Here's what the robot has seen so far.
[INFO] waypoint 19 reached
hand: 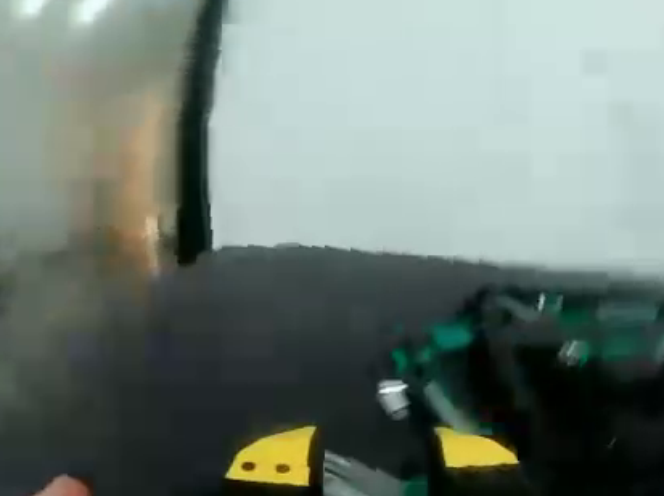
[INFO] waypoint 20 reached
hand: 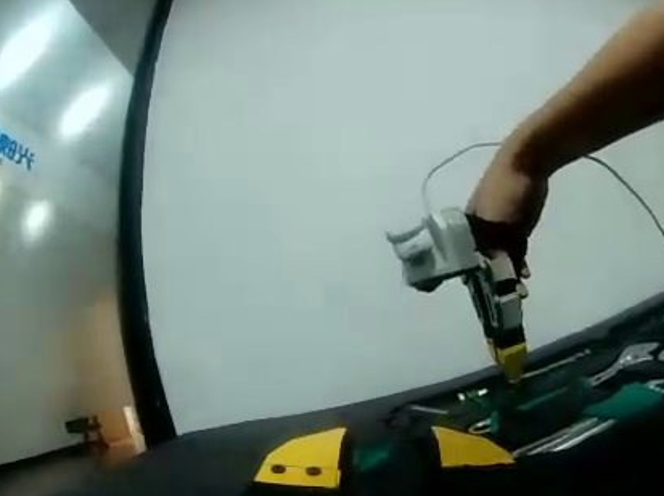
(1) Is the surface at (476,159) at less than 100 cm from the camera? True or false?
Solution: true
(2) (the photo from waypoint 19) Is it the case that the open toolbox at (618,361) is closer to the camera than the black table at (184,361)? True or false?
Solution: true
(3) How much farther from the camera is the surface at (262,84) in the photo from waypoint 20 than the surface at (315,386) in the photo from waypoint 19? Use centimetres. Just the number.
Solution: 55.3
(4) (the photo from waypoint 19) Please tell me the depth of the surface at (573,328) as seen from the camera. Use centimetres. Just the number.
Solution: 26.7
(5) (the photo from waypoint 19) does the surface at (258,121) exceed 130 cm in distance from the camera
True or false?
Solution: false
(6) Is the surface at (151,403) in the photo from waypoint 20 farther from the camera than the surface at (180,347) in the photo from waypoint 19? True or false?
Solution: true
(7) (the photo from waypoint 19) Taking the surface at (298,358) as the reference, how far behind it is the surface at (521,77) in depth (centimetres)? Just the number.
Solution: 22.4
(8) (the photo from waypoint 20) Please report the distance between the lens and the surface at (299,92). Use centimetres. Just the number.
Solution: 77.7
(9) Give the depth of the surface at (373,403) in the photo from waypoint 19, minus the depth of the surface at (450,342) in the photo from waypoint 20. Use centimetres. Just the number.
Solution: -37.7
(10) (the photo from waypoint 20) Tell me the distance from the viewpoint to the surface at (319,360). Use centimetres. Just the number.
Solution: 62.7
